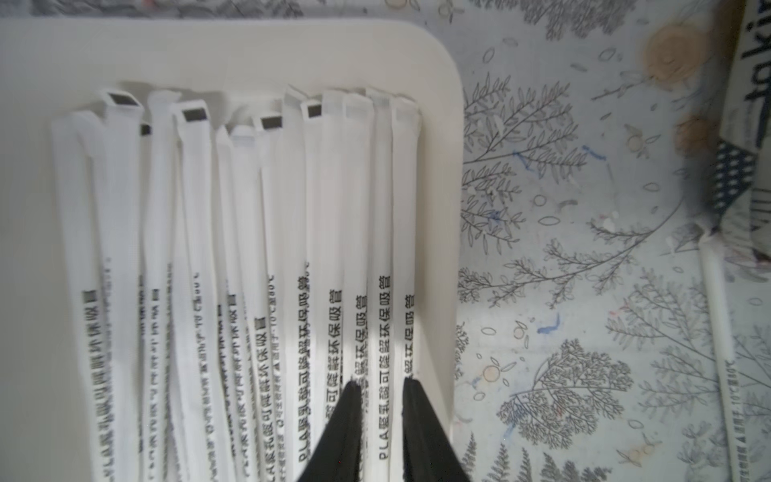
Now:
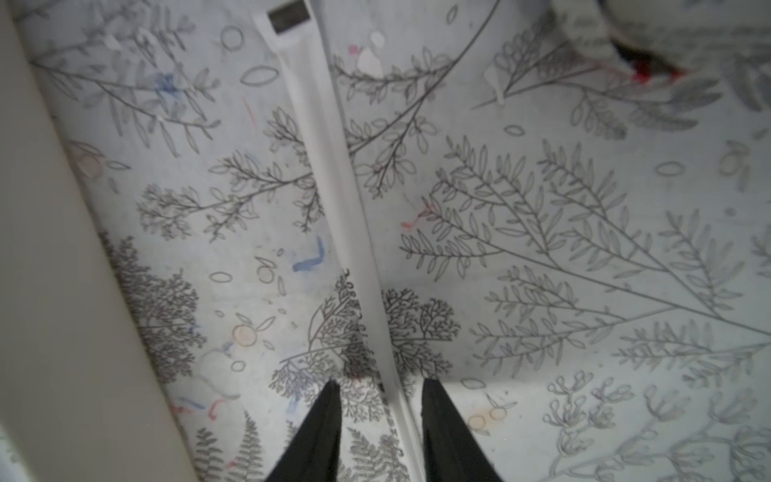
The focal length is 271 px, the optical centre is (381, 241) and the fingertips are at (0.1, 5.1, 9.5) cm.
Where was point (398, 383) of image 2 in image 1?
[586, 420]
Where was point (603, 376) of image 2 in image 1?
[717, 426]
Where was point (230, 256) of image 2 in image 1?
[499, 318]
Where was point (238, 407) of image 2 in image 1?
[468, 429]
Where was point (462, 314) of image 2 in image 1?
[636, 373]
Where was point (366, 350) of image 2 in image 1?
[570, 393]
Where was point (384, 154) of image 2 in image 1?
[607, 271]
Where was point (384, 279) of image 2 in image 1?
[592, 345]
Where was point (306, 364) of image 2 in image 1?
[527, 399]
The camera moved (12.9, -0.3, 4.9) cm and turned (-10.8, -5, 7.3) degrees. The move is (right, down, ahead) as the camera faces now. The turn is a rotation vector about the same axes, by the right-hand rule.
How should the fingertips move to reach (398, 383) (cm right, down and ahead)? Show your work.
Same point in image 1: (586, 420)
Lens distortion: small
Corrected for the turn = (586, 420) rotated by (10.8, 5, -7.3) degrees = (622, 337)
Disparity in x = 622 - 398 = 224 px
Pixels from centre = 622 - 381 = 241 px
Depth = (focal length * move right - pixels from centre * move ahead) / disparity = (271 * 12.9 - 241 * 4.9) / 224 = (3495.9 - 1180.9) / 224 = 2315 / 224 = 10.3 cm
Right of the camera ~ 0.6 cm
Down from the camera ~ 5.1 cm
Offset = (right, down, depth) - fingertips = (0.6, 5.1, 10.3) - (0.1, 5.1, 9.5) = (0.5, 0.0, 0.8) cm
Between the fingers? maybe
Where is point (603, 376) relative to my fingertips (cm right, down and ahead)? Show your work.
Same point in image 1: (717, 426)
Lens distortion: small
Corrected for the turn = (717, 426) rotated by (10.8, 5, -7.3) degrees = (766, 331)
Disparity in x = 766 - 603 = 163 px
Pixels from centre = 766 - 381 = 385 px
Depth = (focal length * move right - pixels from centre * move ahead) / disparity = (271 * 12.9 - 385 * 4.9) / 163 = (3495.9 - 1886.5) / 163 = 1609.4 / 163 = 9.9 cm
Right of the camera ~ 8.1 cm
Down from the camera ~ 4.6 cm
Offset = (right, down, depth) - fingertips = (8.1, 4.6, 9.9) - (0.1, 5.1, 9.5) = (8.0, -0.5, 0.4) cm
Between the fingers? no
